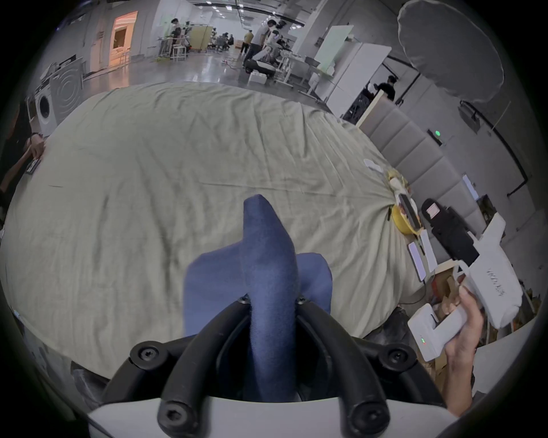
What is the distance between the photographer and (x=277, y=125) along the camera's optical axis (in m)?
0.55

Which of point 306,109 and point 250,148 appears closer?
point 250,148

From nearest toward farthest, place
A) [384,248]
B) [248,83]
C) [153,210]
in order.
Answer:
[153,210], [384,248], [248,83]

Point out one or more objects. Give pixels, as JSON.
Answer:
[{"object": "blue cloth", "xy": [266, 261]}]

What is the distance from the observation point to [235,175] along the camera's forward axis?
0.35 m

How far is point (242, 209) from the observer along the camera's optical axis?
1.036 feet

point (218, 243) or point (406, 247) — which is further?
point (406, 247)

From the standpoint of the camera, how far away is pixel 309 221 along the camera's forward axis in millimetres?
365

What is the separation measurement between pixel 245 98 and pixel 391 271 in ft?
2.95

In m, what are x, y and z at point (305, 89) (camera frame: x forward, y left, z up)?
(3.227, -0.789, 3.305)

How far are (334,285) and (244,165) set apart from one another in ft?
1.12

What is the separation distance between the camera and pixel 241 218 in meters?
0.30

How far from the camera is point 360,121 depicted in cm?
101.5

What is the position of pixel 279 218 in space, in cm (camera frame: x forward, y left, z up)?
(33.9, -1.2, 0.2)

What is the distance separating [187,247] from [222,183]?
0.504ft

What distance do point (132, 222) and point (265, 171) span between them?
0.32m

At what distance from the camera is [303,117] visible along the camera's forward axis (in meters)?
0.70

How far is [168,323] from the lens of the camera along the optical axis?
17.3 cm
